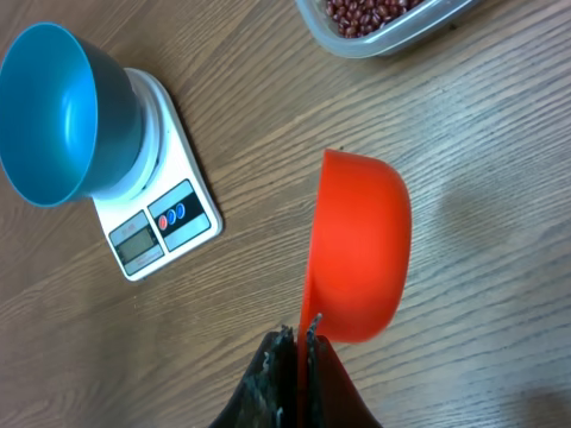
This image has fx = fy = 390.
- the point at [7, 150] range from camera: 41 cm
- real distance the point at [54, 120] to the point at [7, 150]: 6 cm
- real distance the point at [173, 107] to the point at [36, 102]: 15 cm
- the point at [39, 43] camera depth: 38 cm
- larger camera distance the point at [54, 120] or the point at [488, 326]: the point at [54, 120]
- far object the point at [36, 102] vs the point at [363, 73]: the point at [36, 102]
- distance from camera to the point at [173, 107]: 40 cm
